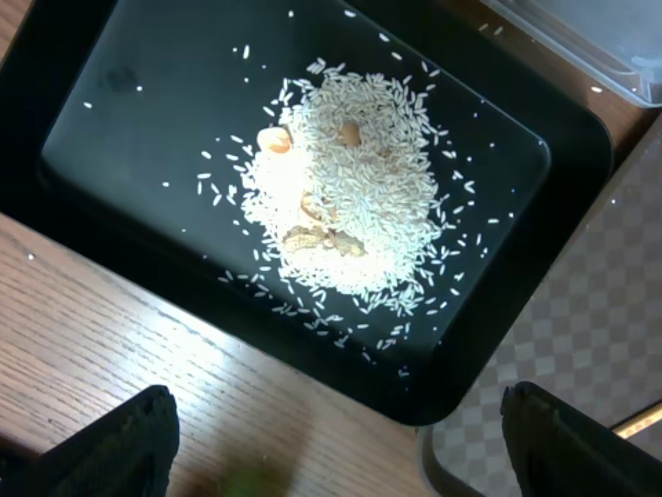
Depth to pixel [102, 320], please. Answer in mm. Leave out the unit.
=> 258
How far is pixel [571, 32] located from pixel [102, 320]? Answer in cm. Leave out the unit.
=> 31.1
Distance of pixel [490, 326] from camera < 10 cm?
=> no
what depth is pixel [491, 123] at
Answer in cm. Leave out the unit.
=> 25.2
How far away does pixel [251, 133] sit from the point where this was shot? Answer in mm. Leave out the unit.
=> 243
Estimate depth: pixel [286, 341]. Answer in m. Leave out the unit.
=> 0.252
